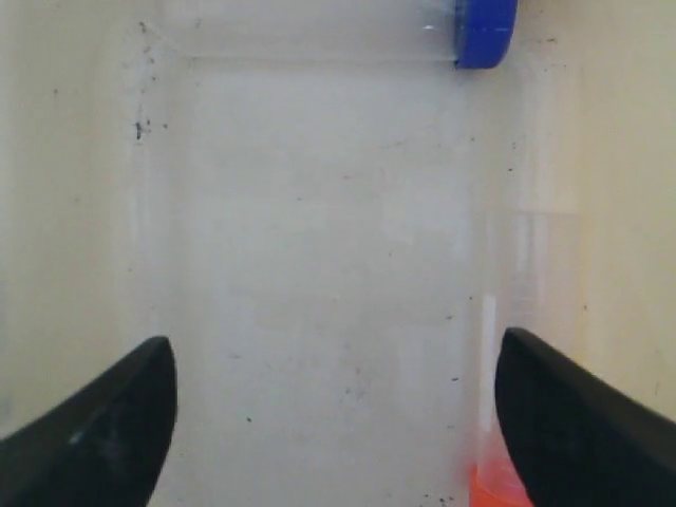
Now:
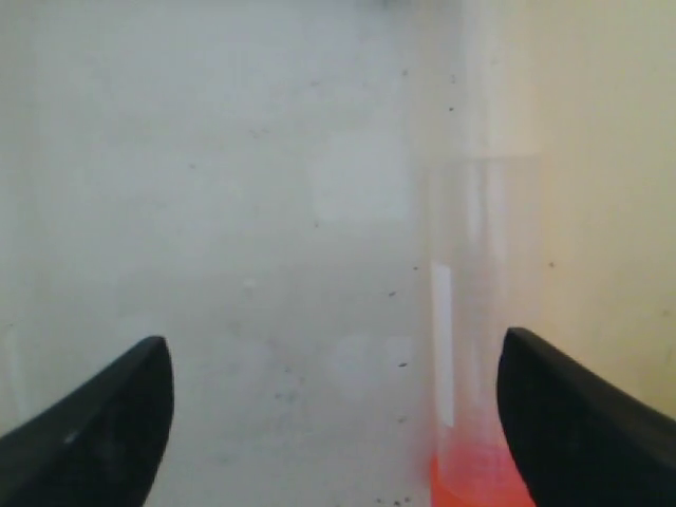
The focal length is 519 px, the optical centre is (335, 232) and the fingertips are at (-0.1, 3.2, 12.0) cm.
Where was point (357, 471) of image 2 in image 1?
[409, 467]
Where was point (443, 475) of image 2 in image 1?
[479, 475]
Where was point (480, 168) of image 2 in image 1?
[529, 219]
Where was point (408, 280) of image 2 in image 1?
[463, 307]
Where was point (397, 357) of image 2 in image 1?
[450, 372]
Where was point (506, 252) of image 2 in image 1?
[545, 290]
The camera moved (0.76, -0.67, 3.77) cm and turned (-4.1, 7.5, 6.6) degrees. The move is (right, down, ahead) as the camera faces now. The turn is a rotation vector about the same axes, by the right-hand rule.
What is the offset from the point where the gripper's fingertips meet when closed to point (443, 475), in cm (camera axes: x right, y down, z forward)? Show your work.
In image 1: (479, 475)
Lens distortion: small
Without the rotation = (479, 475) rotated by (4.1, -7.5, -6.6) degrees = (428, 412)
Disparity in y = 412 - 475 = -63 px
Pixels from centre = 412 - 232 = 180 px
Depth = (focal length · move down - pixels from centre · move ahead) / disparity = (519 · (-0.67) - 180 · 3.77) / (-63) = (-347.73 - 678.6) / (-63) = -1026.33 / (-63) = 16.3 cm
Right of the camera = (x - centre x) · depth / focal length = (443 - 335) · 16.3 / 519 = 3.4 cm
Down from the camera = (y - centre y) · depth / focal length = (475 - 232) · 16.3 / 519 = 7.6 cm
Offset = (right, down, depth) - fingertips = (3.4, 7.6, 16.3) - (-0.1, 3.2, 12.0) = (3.5, 4.4, 4.3) cm
Between the fingers? no
